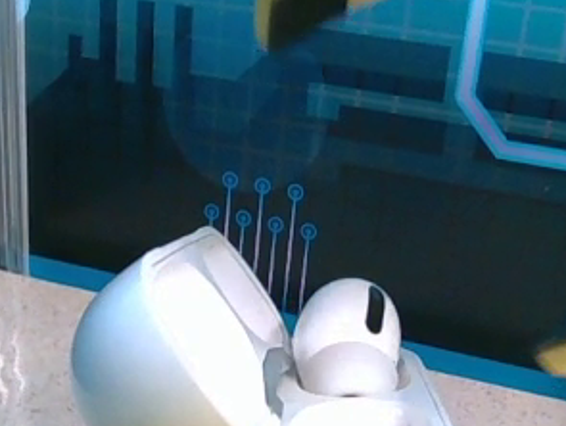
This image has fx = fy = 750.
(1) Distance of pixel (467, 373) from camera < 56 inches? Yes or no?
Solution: yes
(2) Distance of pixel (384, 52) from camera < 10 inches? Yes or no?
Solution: no
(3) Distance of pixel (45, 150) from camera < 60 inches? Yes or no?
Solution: yes
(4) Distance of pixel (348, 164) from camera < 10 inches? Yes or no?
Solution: no
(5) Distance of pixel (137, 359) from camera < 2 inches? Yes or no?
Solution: no
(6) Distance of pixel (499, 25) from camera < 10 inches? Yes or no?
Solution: no
